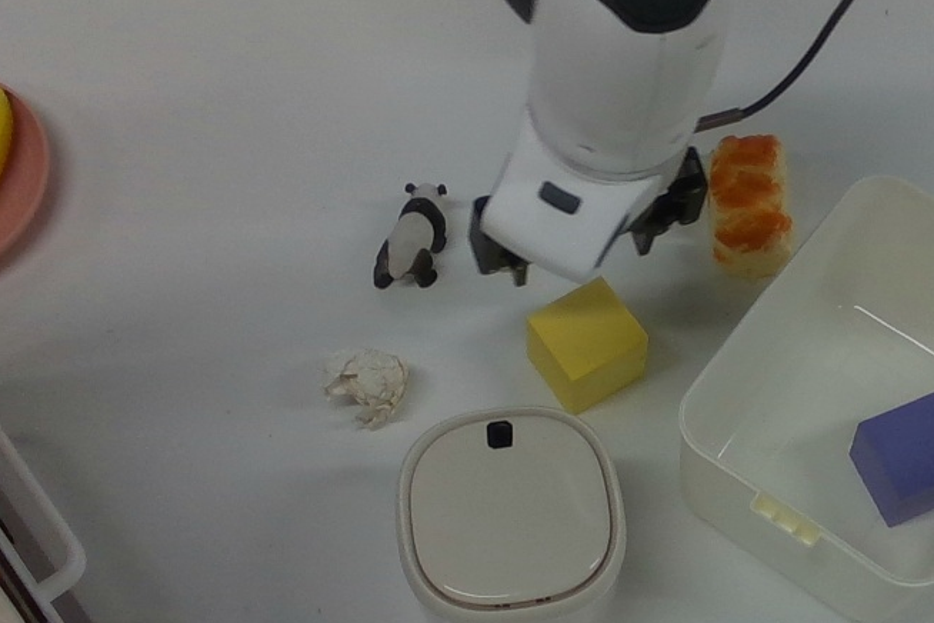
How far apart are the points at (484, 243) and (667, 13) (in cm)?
26.3
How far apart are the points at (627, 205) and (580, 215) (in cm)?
2.4
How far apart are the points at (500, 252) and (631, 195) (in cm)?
15.1
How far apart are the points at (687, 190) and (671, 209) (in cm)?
4.6
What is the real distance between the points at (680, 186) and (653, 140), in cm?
16.8
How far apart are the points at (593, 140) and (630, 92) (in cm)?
5.9
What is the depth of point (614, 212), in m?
0.644
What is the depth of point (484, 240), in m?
0.757
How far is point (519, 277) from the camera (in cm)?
83.1
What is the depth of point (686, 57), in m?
0.541
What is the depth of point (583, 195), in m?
0.643
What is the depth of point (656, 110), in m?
0.574
